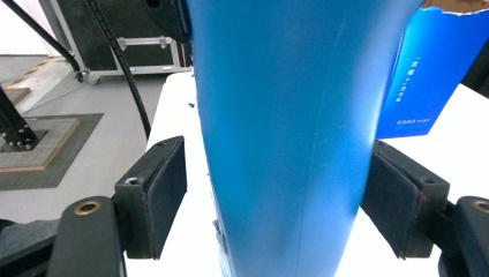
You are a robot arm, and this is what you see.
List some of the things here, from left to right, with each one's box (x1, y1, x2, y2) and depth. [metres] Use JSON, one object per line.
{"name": "wooden board", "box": [0, 118, 80, 173], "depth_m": 1.428}
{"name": "blue cardboard box", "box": [377, 2, 489, 138], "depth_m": 0.260}

